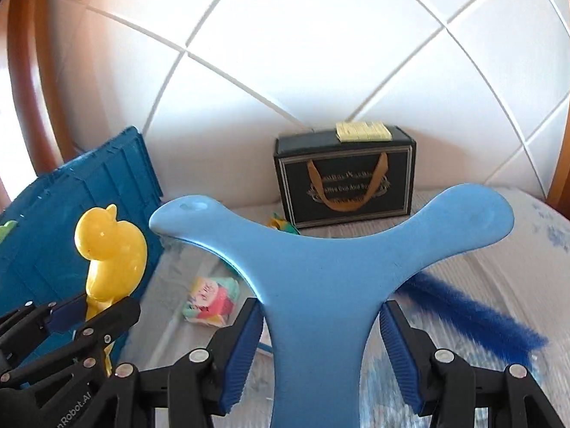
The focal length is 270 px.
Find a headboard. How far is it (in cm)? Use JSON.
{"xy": [320, 53], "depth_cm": 47.7}
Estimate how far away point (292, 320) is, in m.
0.110
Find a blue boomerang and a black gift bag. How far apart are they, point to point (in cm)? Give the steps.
Blue boomerang: at (320, 273), depth ≈ 12.2 cm
Black gift bag: at (345, 178), depth ≈ 51.5 cm
Offset in the image plane ≈ 14.2 cm
Depth offset = 51.5 − 12.2 = 39.3 cm
Total distance = √(offset in the image plane² + depth offset²) = √(14.2² + 39.3²) = 41.8 cm
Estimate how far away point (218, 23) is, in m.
0.411
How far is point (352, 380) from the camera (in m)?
0.098
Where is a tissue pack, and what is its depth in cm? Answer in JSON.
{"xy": [212, 301], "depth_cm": 39.7}
